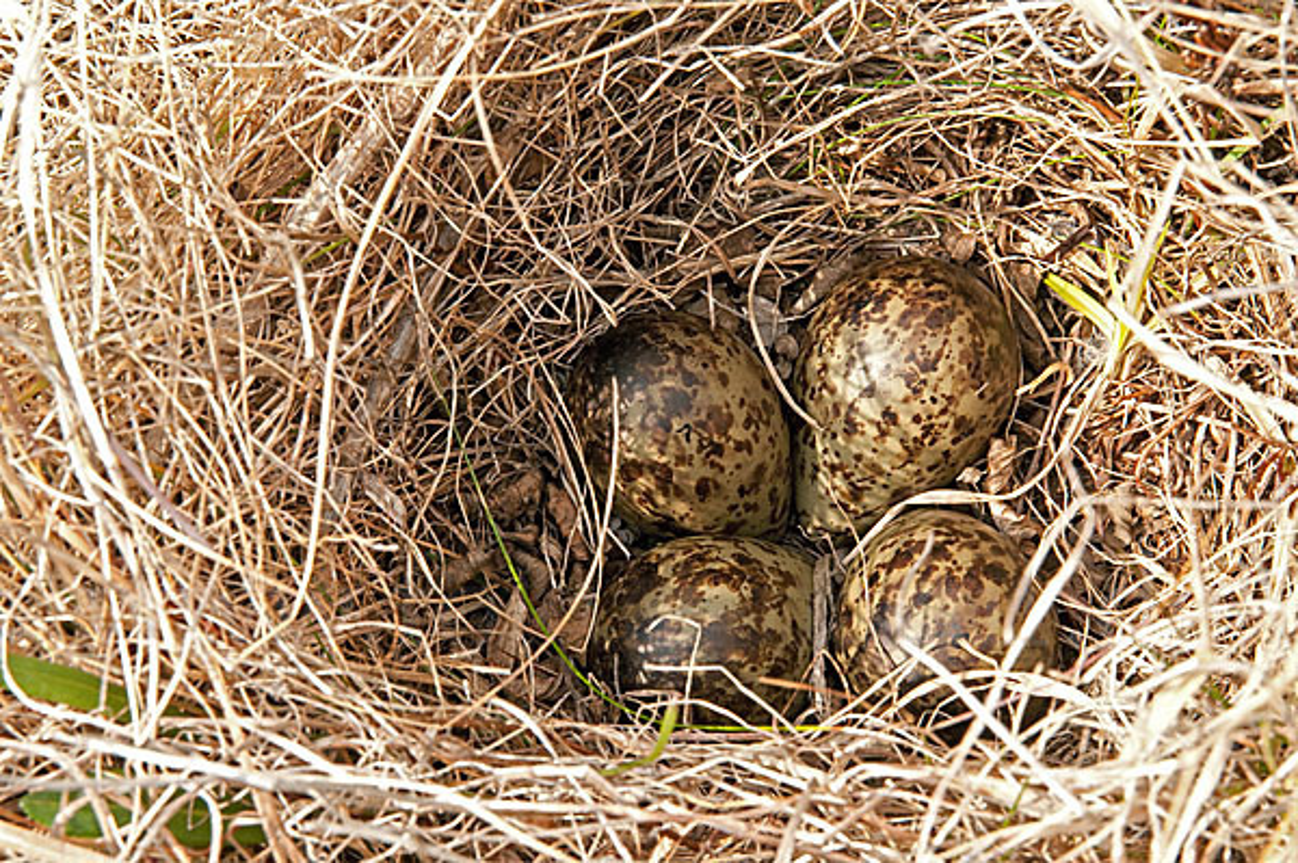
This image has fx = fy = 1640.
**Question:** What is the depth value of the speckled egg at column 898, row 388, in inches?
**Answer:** 9.4 in

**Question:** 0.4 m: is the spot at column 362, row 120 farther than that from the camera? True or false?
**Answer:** false

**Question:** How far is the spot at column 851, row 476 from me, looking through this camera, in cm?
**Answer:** 24.9 cm

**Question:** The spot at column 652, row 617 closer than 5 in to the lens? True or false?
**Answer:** false

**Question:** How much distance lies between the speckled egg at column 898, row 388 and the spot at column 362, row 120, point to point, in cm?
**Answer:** 8.6 cm

